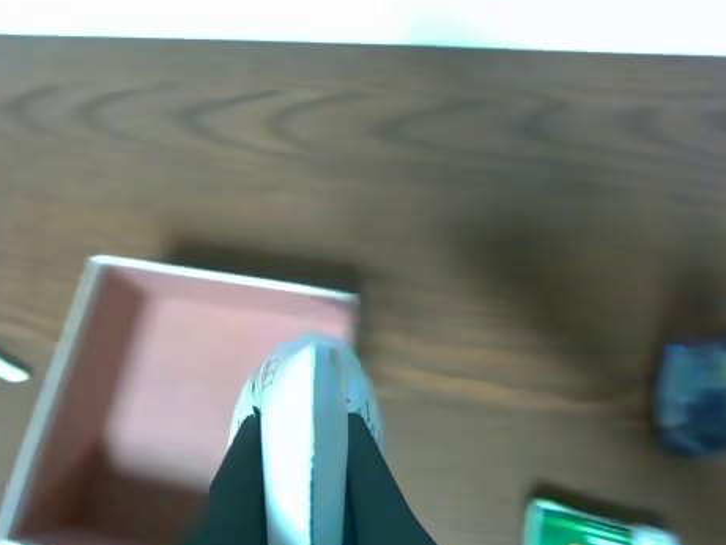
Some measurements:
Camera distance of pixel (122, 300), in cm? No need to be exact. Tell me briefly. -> The range from the camera to pixel (122, 300) is 39 cm.
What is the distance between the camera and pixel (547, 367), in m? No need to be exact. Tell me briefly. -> Along the camera's viewing axis, pixel (547, 367) is 0.42 m out.
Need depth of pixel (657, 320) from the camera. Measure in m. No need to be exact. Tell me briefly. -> In this image, the depth of pixel (657, 320) is roughly 0.43 m.
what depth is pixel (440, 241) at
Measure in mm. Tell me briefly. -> Looking through the camera, pixel (440, 241) is about 453 mm away.
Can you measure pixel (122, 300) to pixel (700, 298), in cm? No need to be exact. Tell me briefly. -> The actual distance between pixel (122, 300) and pixel (700, 298) is close to 46 cm.
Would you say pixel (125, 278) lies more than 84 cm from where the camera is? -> nope
